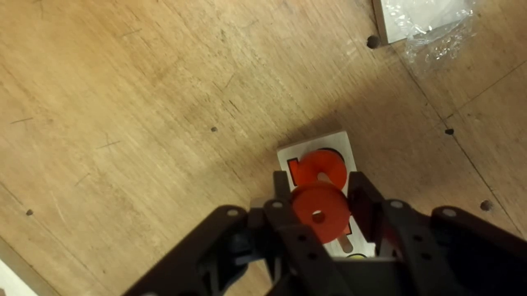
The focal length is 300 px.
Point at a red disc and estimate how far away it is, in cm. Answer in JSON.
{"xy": [319, 200], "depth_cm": 15.7}
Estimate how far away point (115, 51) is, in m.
0.22
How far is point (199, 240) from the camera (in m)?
0.10
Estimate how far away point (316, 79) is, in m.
0.22
